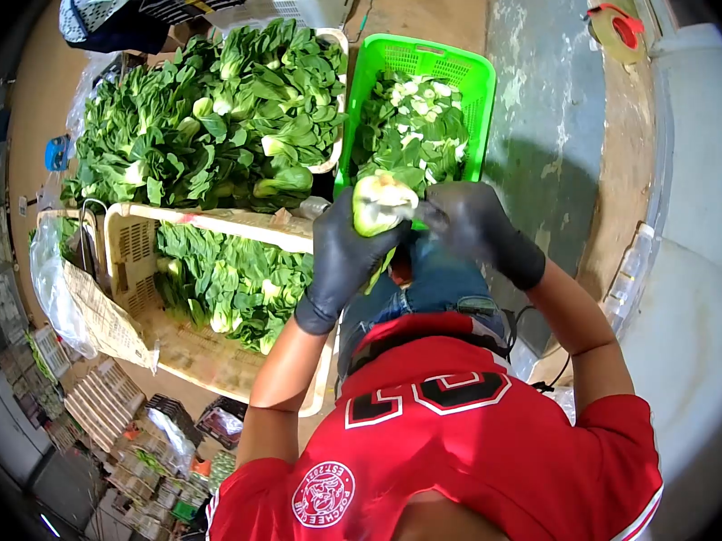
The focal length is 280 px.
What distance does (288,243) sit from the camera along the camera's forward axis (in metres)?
0.472

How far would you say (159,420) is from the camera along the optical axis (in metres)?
1.752

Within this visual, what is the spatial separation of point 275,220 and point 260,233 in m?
0.043

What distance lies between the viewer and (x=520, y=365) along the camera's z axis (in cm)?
57.1

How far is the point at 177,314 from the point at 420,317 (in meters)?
0.844

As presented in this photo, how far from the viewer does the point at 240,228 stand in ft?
1.568

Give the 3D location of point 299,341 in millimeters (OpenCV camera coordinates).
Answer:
(-68, 78, 294)

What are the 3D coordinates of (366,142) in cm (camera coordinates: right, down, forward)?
(1.8, -47.3, 94.6)

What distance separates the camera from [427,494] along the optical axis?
0.471 feet

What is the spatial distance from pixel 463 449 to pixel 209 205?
0.731 m

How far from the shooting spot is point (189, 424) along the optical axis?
1935mm

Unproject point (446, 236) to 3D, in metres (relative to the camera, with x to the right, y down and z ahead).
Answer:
(0.086, -0.035, 0.271)

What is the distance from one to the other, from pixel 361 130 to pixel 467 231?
2.682ft

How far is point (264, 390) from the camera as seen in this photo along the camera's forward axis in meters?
0.310

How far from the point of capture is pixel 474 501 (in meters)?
0.125

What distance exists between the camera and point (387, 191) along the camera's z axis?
9.35 inches
